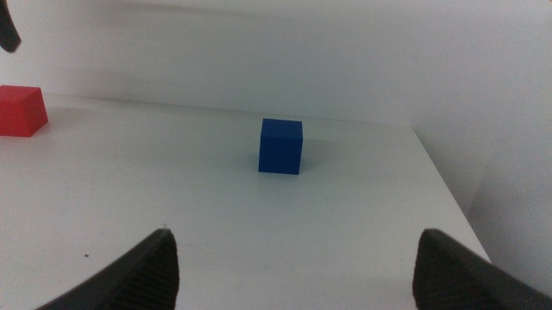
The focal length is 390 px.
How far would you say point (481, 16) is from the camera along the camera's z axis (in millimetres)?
559

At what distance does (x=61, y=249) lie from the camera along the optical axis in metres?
0.346

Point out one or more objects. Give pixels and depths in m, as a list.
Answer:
- red cube [18, 111]: 0.494 m

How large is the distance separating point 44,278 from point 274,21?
0.436m

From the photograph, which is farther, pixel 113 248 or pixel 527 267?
pixel 527 267

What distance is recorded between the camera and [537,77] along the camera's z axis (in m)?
0.559

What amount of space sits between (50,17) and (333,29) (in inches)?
16.56

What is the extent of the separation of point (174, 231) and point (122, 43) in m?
0.354

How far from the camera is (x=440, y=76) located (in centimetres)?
60.4

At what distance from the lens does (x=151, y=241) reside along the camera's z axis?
104mm

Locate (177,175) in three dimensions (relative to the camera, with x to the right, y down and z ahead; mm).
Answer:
(-111, 22, 466)

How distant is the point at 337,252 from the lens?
0.372 meters

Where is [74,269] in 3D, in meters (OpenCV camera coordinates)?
(-0.163, 0.094, 0.327)

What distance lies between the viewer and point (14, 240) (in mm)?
349

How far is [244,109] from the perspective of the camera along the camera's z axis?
64.3 centimetres

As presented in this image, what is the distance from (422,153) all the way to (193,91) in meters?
0.366

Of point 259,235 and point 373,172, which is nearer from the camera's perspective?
point 259,235

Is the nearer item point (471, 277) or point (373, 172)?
point (471, 277)
